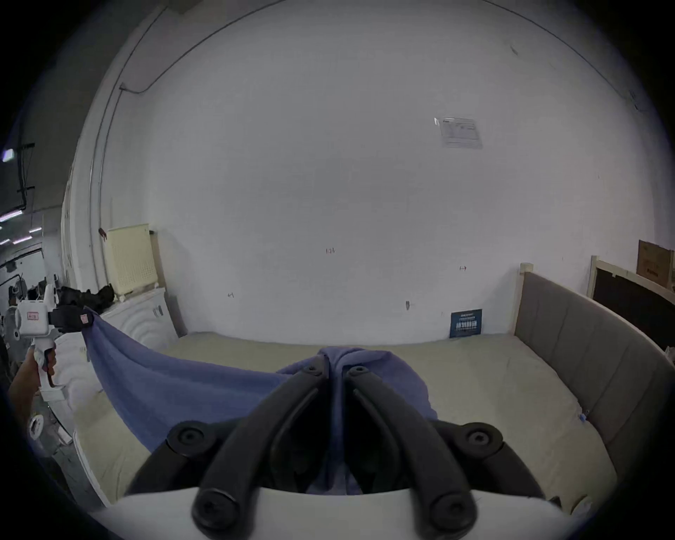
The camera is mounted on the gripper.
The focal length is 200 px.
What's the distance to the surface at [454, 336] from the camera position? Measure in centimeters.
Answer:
~85.4 cm
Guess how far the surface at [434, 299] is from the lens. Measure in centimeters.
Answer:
~85.5 cm
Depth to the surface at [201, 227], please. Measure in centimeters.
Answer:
~100.1 cm
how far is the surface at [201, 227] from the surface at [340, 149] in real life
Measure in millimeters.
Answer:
~898 mm
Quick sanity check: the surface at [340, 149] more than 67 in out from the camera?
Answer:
nope
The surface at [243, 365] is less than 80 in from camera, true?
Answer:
yep
